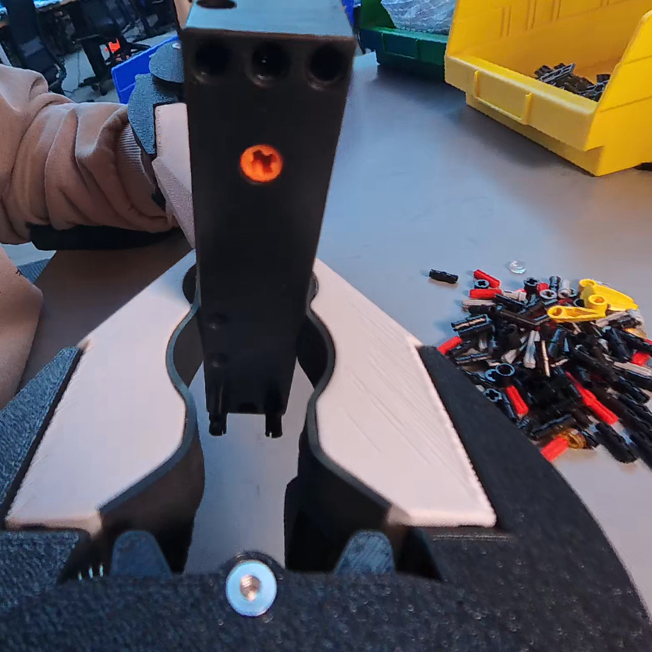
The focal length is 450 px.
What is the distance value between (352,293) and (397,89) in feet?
1.698

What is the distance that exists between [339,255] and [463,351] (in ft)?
0.386

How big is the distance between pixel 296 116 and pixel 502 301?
0.208 m

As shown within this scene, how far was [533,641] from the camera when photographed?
2.12 inches

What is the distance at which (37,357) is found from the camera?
28.8 cm

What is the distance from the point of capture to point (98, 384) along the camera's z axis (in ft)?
0.259

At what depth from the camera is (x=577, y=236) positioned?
0.294 metres

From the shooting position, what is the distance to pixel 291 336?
0.361 feet

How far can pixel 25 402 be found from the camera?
0.074 meters

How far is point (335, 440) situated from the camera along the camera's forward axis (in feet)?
0.250

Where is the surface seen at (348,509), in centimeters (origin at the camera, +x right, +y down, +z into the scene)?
(0.3, 2.8, 7.4)

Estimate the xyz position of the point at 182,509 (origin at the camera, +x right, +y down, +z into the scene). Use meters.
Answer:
(-0.024, 0.030, 0.073)

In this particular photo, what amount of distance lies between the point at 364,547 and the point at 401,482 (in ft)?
0.041

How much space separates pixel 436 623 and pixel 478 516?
0.019m

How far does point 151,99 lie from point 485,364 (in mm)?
209

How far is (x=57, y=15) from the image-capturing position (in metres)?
3.666

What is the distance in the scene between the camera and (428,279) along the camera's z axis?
0.937ft

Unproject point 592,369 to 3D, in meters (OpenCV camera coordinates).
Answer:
(0.110, 0.017, 0.213)
